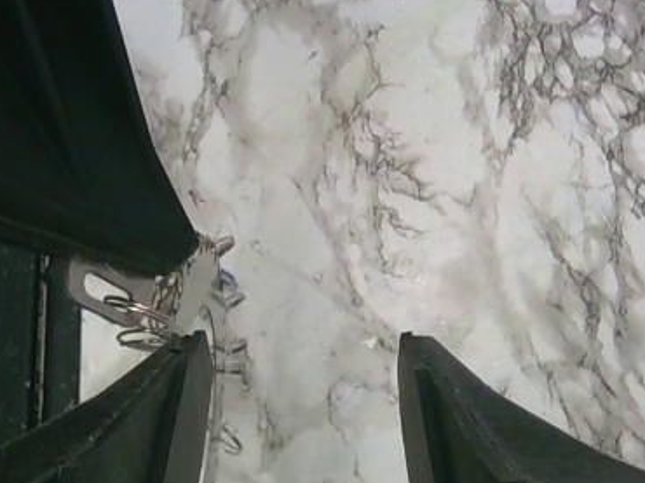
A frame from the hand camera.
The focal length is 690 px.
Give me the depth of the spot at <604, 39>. about 47.8 cm
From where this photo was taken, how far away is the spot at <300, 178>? about 45.3 cm
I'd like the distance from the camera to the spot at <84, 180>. about 14.8 cm
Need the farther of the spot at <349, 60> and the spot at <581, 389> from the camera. the spot at <349, 60>
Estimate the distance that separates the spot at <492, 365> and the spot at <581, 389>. about 5.0 cm
